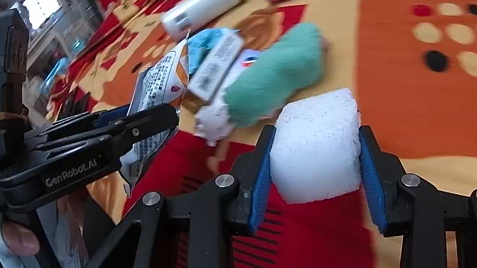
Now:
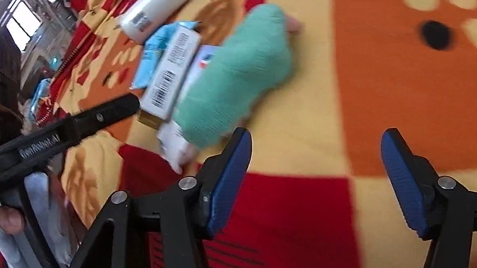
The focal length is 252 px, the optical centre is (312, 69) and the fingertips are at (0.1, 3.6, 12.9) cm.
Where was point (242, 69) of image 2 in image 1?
[286, 68]
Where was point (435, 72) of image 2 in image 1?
[432, 88]
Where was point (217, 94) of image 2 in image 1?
[262, 84]
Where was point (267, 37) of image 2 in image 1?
[309, 46]
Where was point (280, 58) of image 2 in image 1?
[315, 64]
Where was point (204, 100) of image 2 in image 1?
[250, 87]
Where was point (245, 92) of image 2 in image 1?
[284, 86]
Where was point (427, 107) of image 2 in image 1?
[423, 114]
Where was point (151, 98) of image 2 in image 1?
[198, 83]
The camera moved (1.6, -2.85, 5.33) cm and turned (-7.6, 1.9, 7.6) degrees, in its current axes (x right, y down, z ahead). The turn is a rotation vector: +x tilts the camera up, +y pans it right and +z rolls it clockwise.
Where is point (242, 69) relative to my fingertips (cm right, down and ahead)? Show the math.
Same point in image 1: (286, 68)
Lens distortion: small
Without the rotation = (286, 68) rotated by (7.6, -1.9, -7.6) degrees = (275, 38)
Disparity in x = 275 - 242 = 33 px
Pixels from centre = 275 - 312 = -37 px
Depth = (focal length * move right - pixels from centre * move ahead) / disparity = (252 * 1.6 - (-37) * 5.33) / 33 = (403.2 - (-197.21)) / 33 = 600.41 / 33 = 18.2 cm
Right of the camera = (x - centre x) * depth / focal length = (242 - 312) * 18.2 / 252 = -5.1 cm
Down from the camera = (y - centre y) * depth / focal length = (69 - 69) * 18.2 / 252 = 0.0 cm
From the fingertips = (right, down, depth) - fingertips = (-5.1, 0.0, 18.2) - (0.1, 3.6, 12.9) = (-5.2, -3.6, 5.3) cm
Between the fingers? no
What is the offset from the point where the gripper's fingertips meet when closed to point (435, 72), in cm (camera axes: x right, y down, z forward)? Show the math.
Same point in image 1: (432, 88)
Lens distortion: large, but it mostly cancels out here
Without the rotation = (432, 88) rotated by (7.6, -1.9, -7.6) degrees = (421, 39)
Disparity in y = 39 - 72 = -33 px
Pixels from centre = 39 - 69 = -30 px
Depth = (focal length * move down - pixels from centre * move ahead) / disparity = (252 * (-2.85) - (-30) * 5.33) / (-33) = (-718.2 - (-159.9)) / (-33) = -558.3 / (-33) = 16.9 cm
Right of the camera: about 9.0 cm
Down from the camera: about 0.2 cm
From the fingertips = (right, down, depth) - fingertips = (9.0, 0.2, 16.9) - (0.1, 3.6, 12.9) = (8.9, -3.4, 4.0) cm
Between the fingers? no
